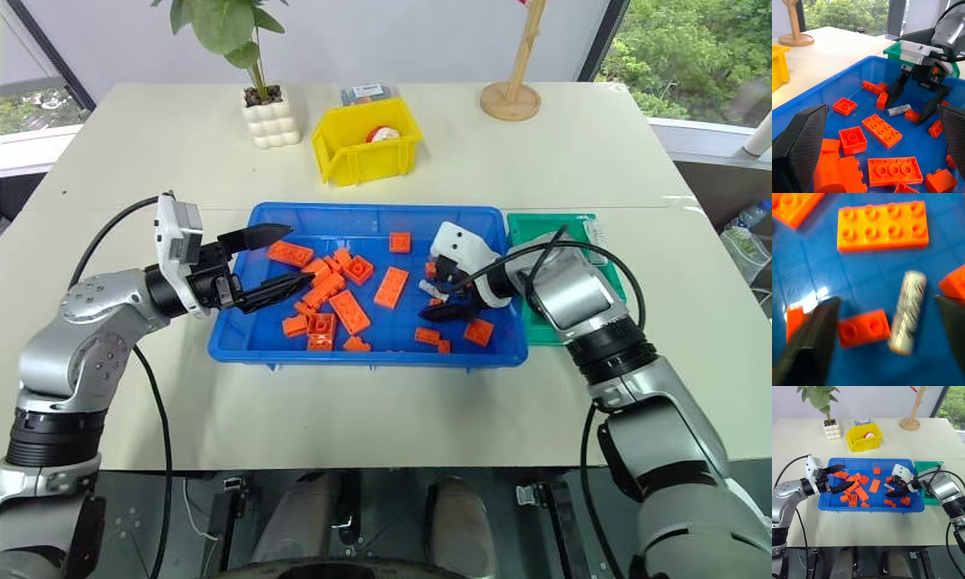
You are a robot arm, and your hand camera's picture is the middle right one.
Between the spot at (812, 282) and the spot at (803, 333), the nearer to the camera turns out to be the spot at (803, 333).
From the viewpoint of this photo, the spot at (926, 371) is 96 millimeters away.
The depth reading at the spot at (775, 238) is 125 millimeters.
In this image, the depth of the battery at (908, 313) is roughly 95 millimeters.
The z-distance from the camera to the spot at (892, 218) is 112 millimeters.
